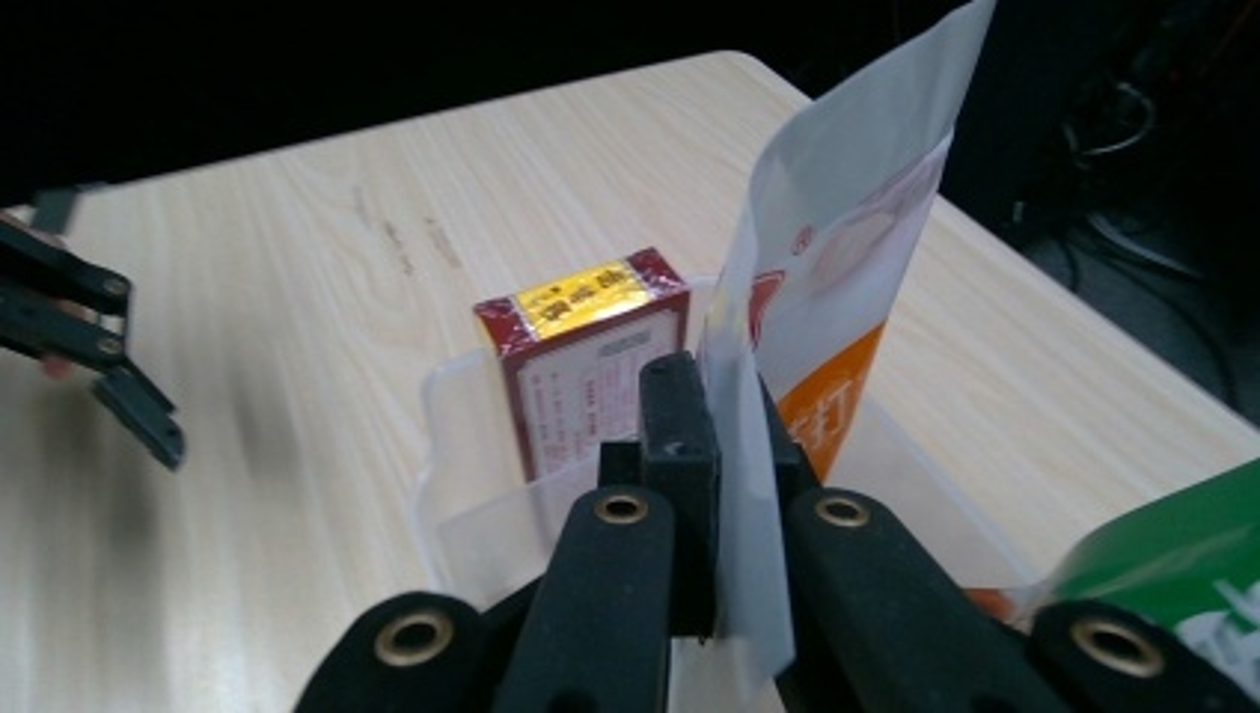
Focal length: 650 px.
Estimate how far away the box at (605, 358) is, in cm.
19.8
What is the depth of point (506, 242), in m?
0.392
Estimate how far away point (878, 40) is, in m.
1.332
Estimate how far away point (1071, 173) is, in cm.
138.7
